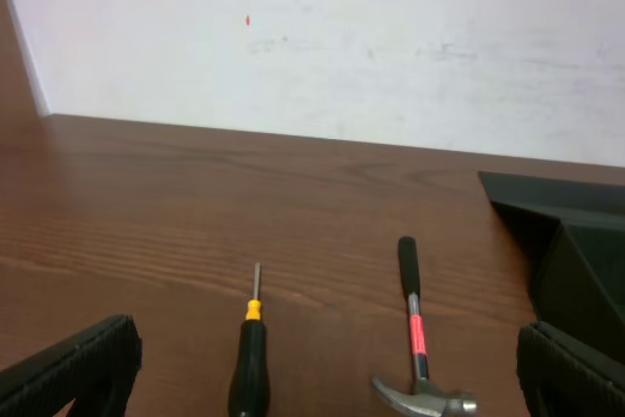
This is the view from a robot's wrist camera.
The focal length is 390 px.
From the camera, how far is the screwdriver at (249, 388)? Roughly is fine.
roughly 0.24 m
For a straight-on approach to the screwdriver at (249, 388), what lateral and vertical repositioning does the gripper need first? Roughly is fine.
left 0.05 m / down 0.14 m
